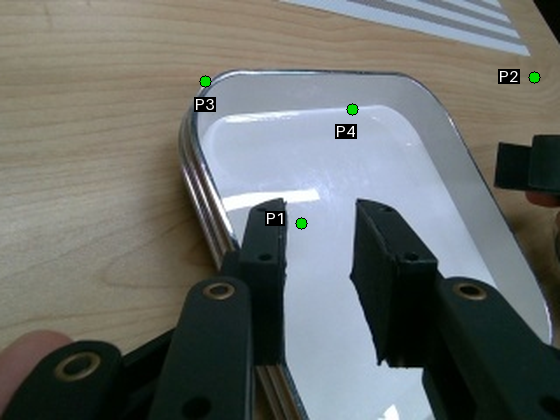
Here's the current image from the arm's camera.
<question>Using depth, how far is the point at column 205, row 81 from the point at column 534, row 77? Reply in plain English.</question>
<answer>Roughly 419 mm in a straight line.</answer>
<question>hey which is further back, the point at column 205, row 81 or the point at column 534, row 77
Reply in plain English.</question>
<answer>Looks like the point at column 534, row 77.</answer>
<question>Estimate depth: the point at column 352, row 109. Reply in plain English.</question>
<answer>Approximately 198 mm.</answer>
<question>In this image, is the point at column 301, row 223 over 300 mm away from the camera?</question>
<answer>no</answer>
